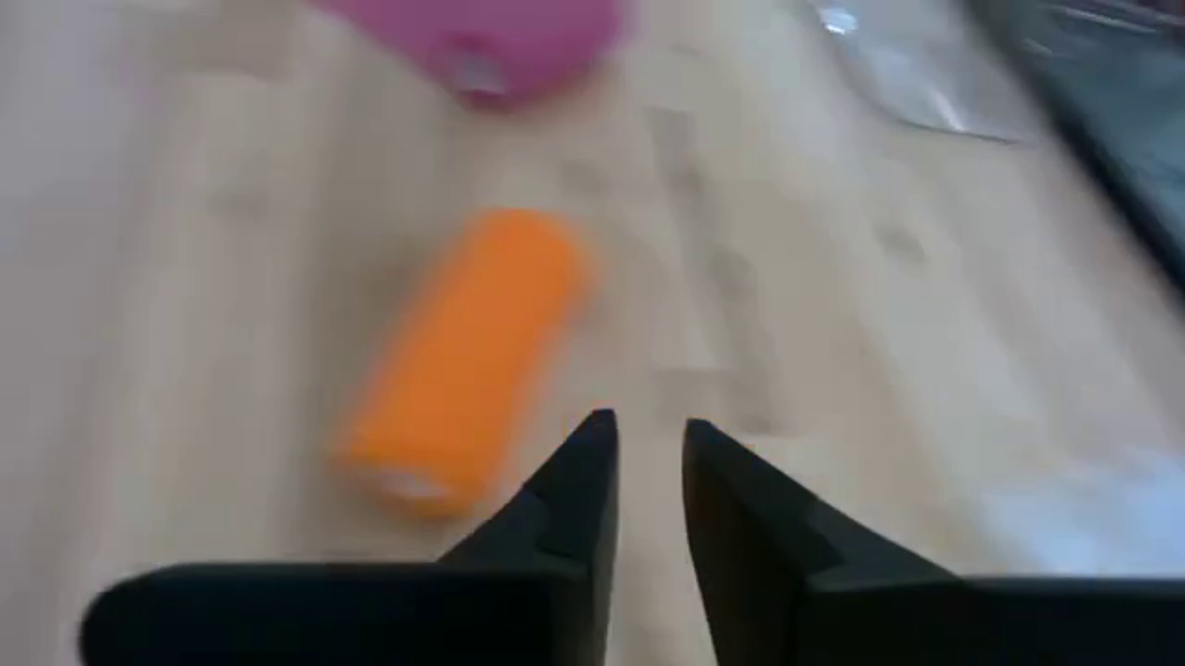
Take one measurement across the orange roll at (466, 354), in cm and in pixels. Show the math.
Real span ≈ 4.6 cm
Endpoints: (403, 324), (532, 386)
Span in the image = √((532 - 403)² + (386 - 324)²) = 143 px
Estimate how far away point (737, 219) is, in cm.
30.9
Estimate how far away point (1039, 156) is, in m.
0.442
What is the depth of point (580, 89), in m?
0.325
